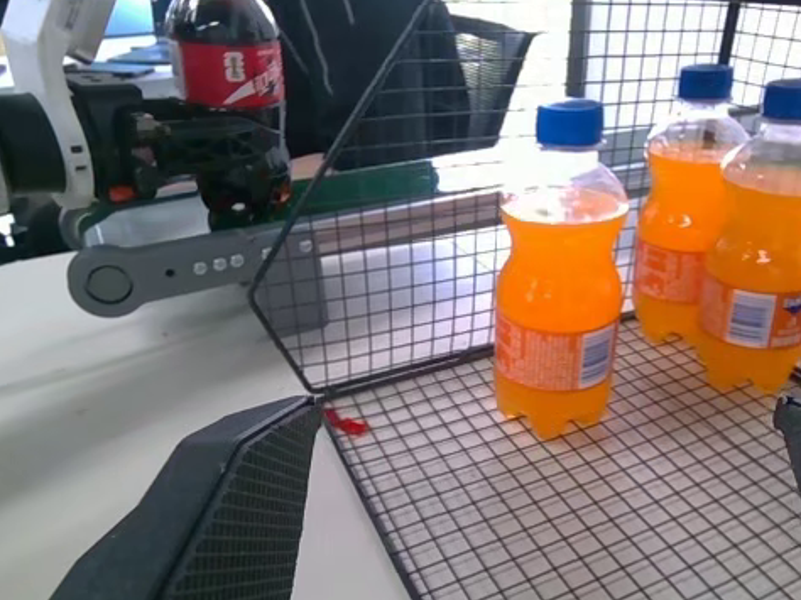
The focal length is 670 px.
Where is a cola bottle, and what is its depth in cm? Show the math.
Location: (220, 27)
Edge pixels: (193, 104), (282, 86)
Apparent size = √((282 - 193)² + (104 - 86)²) = 91 px
Real size ≈ 5.4 cm
Depth = focal length · real size / apparent size = 670 · 5.4 / 91 = 39.8 cm
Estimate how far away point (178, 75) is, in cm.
37.8
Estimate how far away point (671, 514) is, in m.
0.306
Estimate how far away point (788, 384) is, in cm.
39.2
